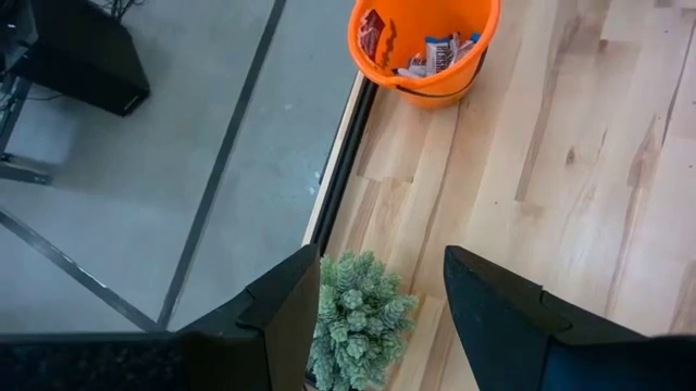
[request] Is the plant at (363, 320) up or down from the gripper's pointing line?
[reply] down
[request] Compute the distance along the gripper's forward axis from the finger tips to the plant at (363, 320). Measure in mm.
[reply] about 195 millimeters
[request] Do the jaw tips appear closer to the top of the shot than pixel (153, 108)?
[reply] no
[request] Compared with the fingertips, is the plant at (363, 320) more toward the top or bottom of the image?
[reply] bottom
